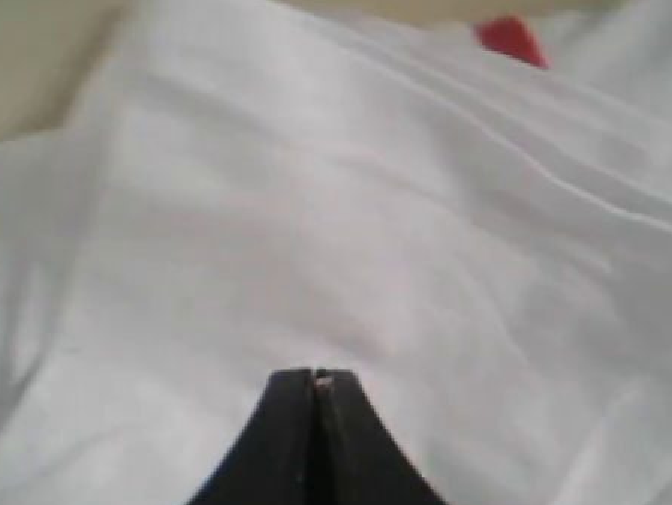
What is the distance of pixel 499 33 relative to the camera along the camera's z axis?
0.193 metres

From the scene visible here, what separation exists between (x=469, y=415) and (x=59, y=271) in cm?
11.6

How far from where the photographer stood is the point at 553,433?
201 mm

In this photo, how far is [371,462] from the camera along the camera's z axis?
3.46 inches

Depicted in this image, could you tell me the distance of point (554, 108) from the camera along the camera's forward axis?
0.195m

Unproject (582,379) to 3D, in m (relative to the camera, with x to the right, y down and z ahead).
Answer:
(0.065, 0.033, 0.199)

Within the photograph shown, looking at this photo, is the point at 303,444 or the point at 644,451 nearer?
the point at 303,444

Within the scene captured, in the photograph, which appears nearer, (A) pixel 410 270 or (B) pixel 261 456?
(B) pixel 261 456

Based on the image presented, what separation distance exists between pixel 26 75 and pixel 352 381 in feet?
0.437

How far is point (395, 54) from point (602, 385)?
10.3 cm

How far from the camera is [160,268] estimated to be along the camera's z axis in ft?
0.642

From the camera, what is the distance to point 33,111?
0.630ft

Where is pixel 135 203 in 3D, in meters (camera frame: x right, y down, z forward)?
(-0.053, -0.013, 0.194)

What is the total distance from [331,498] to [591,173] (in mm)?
135

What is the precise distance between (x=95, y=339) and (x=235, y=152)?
0.063 meters

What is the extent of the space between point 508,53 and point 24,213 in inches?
5.30

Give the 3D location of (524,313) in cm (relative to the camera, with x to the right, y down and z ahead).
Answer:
(5.0, 1.6, 19.9)

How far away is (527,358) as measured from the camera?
20.0 cm

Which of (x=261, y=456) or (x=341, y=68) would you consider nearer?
(x=261, y=456)

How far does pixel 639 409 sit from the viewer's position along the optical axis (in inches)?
7.80

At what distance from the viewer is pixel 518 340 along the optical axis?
0.199 meters
